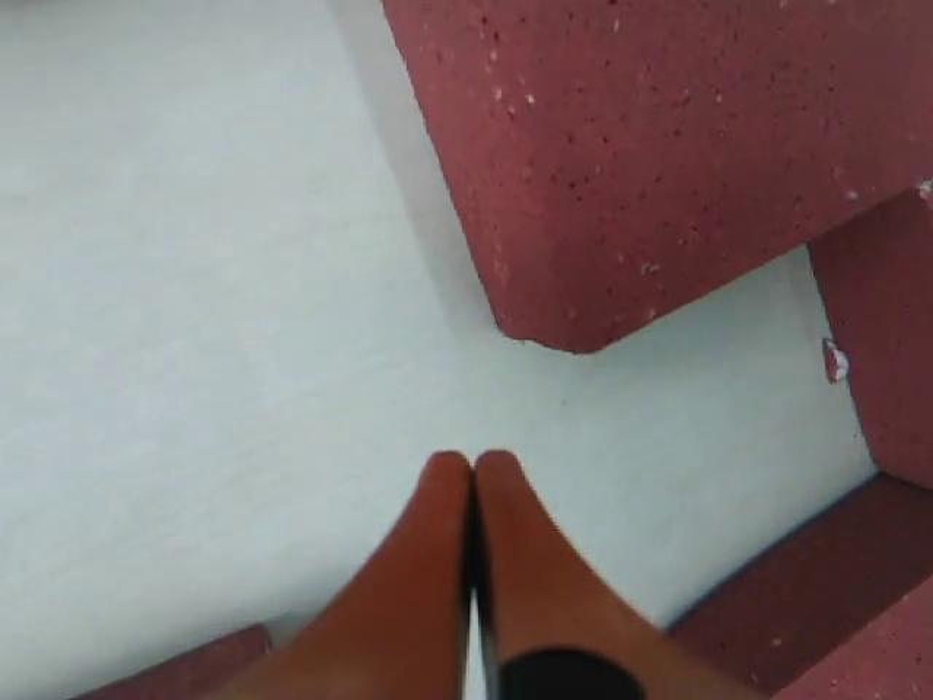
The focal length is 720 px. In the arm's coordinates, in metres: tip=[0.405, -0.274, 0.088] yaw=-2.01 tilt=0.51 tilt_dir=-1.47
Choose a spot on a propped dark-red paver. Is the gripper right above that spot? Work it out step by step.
Propped dark-red paver: pixel (636, 152)
Where the gripper would land: (331, 400)
Error right in the image: about 0.061 m
Error up in the image: about 0.065 m
Image right, in the arm's axes = (cos(yaw), sin(yaw)) = (cos(-2.01), sin(-2.01)) = (-0.425, -0.905)
Image up, in the arm's axes = (-sin(yaw), cos(yaw)) = (0.905, -0.425)
Move = error right * image right + error up * image up = 0.061 * (-0.425, -0.905) + 0.065 * (0.905, -0.425) = (0.033, -0.083) m
New position = tip + move = (0.405, -0.274) + (0.033, -0.083) = (0.438, -0.357) m
Length of the move = sqrt(0.033^2 + (-0.083)^2) = 0.089 m
Lined up (within 0.02 m)? 0.089 >= 0.02, so no
